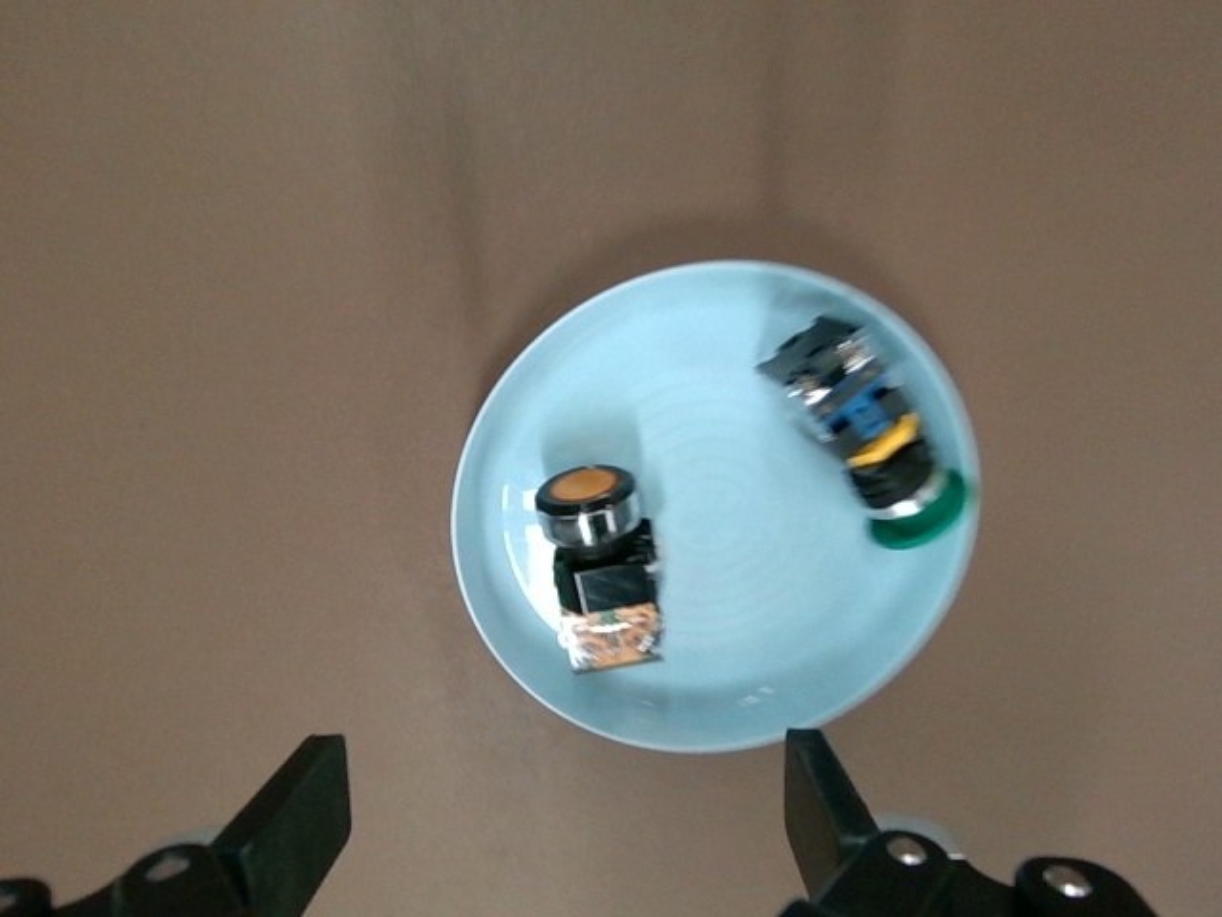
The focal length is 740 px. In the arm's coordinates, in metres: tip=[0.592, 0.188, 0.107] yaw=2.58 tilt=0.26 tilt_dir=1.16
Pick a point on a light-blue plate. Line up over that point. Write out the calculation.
Light-blue plate: at (743, 553)
Going straight down, the gripper lands at: (574, 560)
Error right in the image: about 0.064 m
Error up in the image: about -0.015 m
Image right, in the arm's axes = (cos(yaw), sin(yaw)) = (cos(2.58), sin(2.58)) = (-0.846, 0.533)
Image up, in the arm's axes = (-sin(yaw), cos(yaw)) = (-0.533, -0.846)
Move = error right * image right + error up * image up = 0.064 * (-0.846, 0.533) + (-0.015) * (-0.533, -0.846) = (-0.046, 0.047) m
Goal = tip + move = (0.592, 0.188) + (-0.046, 0.047) = (0.546, 0.235) m
Length of the move = sqrt((-0.046)^2 + 0.047^2) = 0.066 m
Lined up before moving (within 0.02 m)? 0.066 >= 0.02, so no
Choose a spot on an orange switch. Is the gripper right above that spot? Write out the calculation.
Orange switch: at (594, 564)
Going straight down, the gripper lands at: (574, 560)
Error right in the image: about 0.007 m
Error up in the image: about -0.002 m
Image right, in the arm's axes = (cos(yaw), sin(yaw)) = (cos(2.58), sin(2.58)) = (-0.846, 0.533)
Image up, in the arm's axes = (-sin(yaw), cos(yaw)) = (-0.533, -0.846)
Move = error right * image right + error up * image up = 0.007 * (-0.846, 0.533) + (-0.002) * (-0.533, -0.846) = (-0.005, 0.005) m
Goal = tip + move = (0.592, 0.188) + (-0.005, 0.005) = (0.587, 0.193) m
Length of the move = sqrt((-0.005)^2 + 0.005^2) = 0.007 m
Lined up (within 0.02 m)? 0.007 < 0.02, so yes
